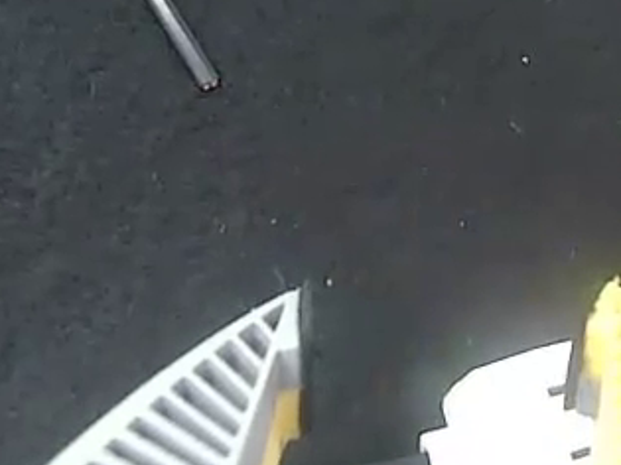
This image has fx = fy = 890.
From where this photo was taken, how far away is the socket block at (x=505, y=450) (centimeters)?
About 15.8 centimeters
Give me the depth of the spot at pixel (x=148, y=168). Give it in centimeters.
About 19.6 centimeters
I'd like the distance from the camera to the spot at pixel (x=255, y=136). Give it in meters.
About 0.202 meters
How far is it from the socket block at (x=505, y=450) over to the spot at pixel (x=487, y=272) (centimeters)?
About 4.6 centimeters
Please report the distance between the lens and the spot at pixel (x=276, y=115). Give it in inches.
About 8.1 inches
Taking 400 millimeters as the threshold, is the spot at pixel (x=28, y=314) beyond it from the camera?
No
